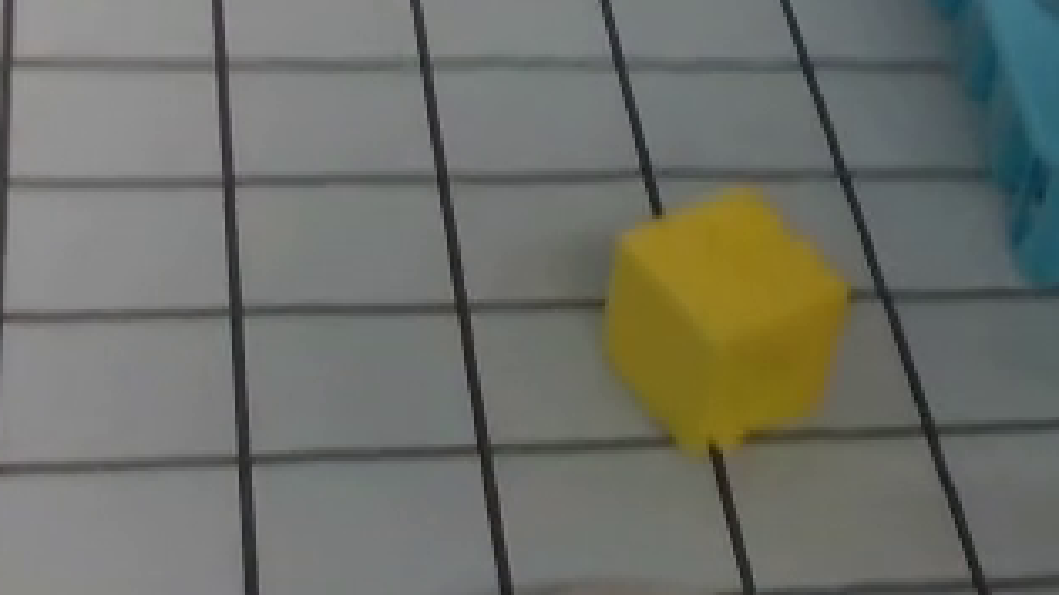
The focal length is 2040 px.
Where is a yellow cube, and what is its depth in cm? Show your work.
Pixel: (721, 310)
Edge pixels: (613, 366), (836, 272)
Apparent size = sqrt((836 - 613)**2 + (366 - 272)**2) = 242 px
Physical size ~ 5.4 cm
Distance from the camera = focal length * physical size / apparent size = 2040 * 5.4 / 242 = 45.5 cm
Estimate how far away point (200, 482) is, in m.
0.414
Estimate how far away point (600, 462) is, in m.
0.432
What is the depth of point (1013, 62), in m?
0.454
